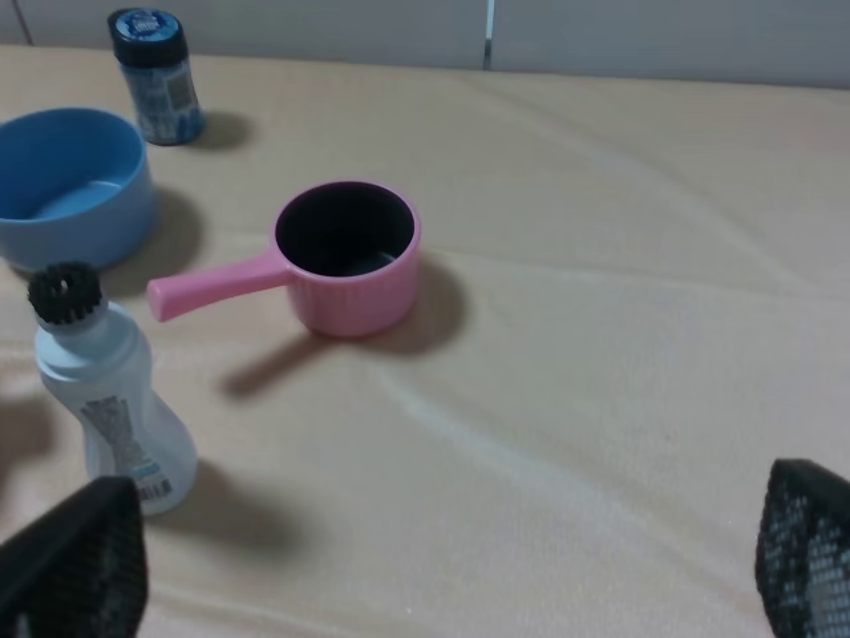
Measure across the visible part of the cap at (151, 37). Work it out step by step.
True size ≈ 4.7 cm
Edge pixels: (112, 37), (183, 37)
Apparent size = 183 − 112 = 71 px
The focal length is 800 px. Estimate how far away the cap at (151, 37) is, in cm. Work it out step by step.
Depth = focal length × true size / apparent size = 800 × 4.7 / 71 = 53.0 cm
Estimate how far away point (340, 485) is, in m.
0.414
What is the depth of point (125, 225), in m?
0.501
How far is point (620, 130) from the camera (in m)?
0.623
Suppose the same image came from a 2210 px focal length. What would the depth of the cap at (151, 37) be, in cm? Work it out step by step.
Depth = focal length × true size / apparent size = 2210 × 4.7 / 71 = 146.3 cm
